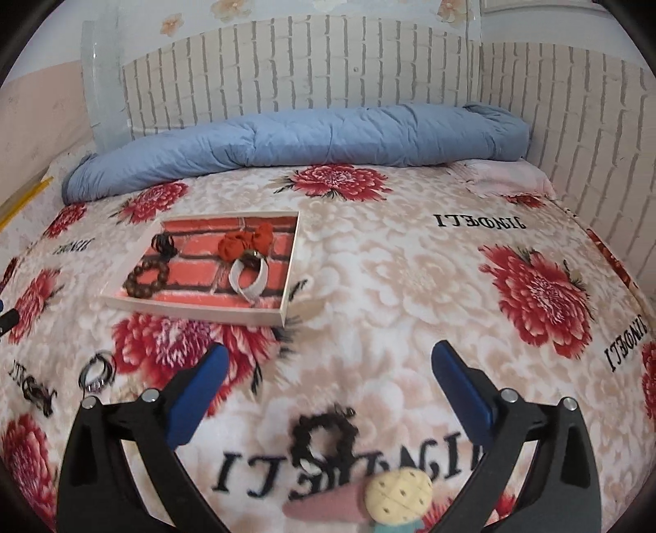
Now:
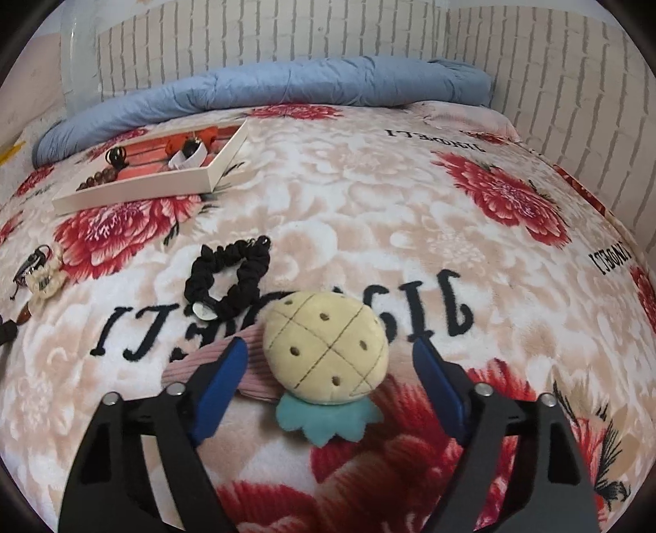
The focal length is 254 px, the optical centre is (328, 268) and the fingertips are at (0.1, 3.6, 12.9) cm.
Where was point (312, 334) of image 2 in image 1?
[395, 502]
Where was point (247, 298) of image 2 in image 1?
[342, 458]
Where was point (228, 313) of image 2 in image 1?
[329, 467]
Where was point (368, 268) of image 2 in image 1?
[425, 425]
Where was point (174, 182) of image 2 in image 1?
[245, 317]
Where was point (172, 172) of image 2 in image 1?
[242, 308]
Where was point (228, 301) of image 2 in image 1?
[328, 460]
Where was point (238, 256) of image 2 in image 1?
[331, 423]
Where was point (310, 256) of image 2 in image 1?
[384, 418]
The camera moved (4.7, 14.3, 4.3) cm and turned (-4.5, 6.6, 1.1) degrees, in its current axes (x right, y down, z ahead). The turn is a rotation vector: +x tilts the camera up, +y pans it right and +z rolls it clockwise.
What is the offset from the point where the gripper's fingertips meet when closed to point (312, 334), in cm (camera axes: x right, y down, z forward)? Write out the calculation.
Match in image 1: (395, 502)
Lens distortion: too large to triangulate
Depth by eye ≈ 10.4 cm
Right of the camera = (x - centre x) · depth / focal length = (312 - 328) · 10.4 / 254 = -0.7 cm
Down from the camera = (y - centre y) · depth / focal length = (334 - 268) · 10.4 / 254 = 2.7 cm
Offset = (right, down, depth) - fingertips = (-0.7, 2.7, 10.4) - (0.1, 3.6, 12.9) = (-0.8, -0.9, -2.5) cm
If I closed now, would that point be between the fingertips? maybe
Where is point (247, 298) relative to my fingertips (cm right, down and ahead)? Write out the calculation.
Match in image 1: (342, 458)
Lens distortion: too large to triangulate
Depth by eye ≈ 15.0 cm
Right of the camera ≈ -5.0 cm
Down from the camera ≈ 1.8 cm
Offset = (right, down, depth) - fingertips = (-5.0, 1.8, 15.0) - (0.1, 3.6, 12.9) = (-5.1, -1.8, 2.1) cm
If I closed now, would that point be between the fingertips? no
